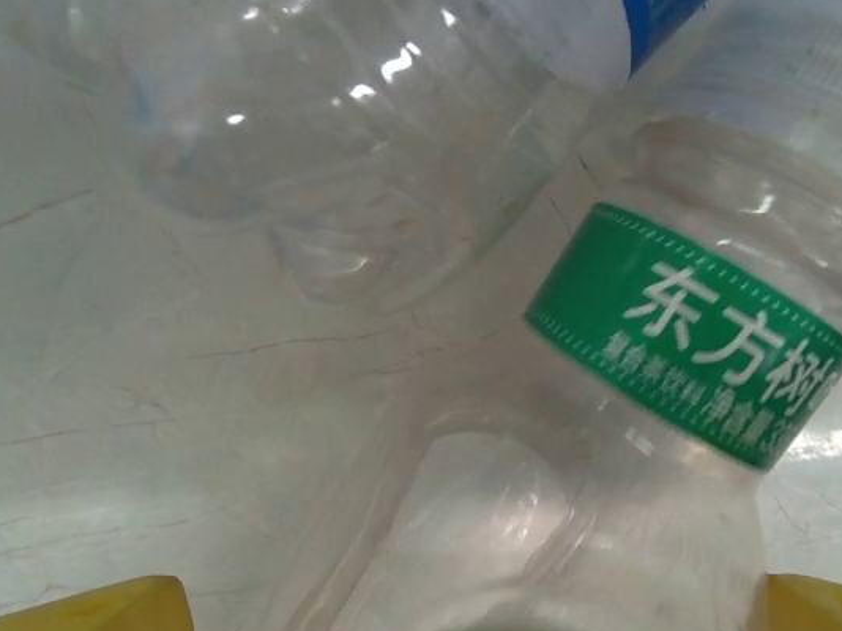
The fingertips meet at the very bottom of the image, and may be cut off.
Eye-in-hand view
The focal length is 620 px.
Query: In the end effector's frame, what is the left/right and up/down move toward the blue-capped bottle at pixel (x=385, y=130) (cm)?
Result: Left by 1.5 cm, then up by 6.4 cm
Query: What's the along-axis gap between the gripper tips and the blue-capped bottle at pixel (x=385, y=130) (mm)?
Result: 47 mm
